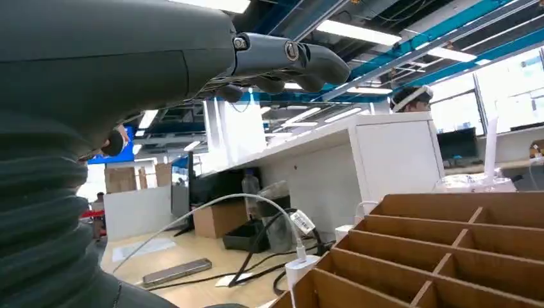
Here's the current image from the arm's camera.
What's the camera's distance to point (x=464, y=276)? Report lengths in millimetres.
Roughly 163 mm from the viewpoint.

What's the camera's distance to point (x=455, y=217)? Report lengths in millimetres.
Roughly 208 mm from the viewpoint.

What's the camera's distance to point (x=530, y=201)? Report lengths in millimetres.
Roughly 171 mm from the viewpoint.

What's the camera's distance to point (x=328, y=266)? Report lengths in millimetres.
Roughly 236 mm from the viewpoint.

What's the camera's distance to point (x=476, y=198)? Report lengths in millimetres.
Roughly 196 mm from the viewpoint.

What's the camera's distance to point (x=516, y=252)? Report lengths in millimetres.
Roughly 158 mm from the viewpoint.

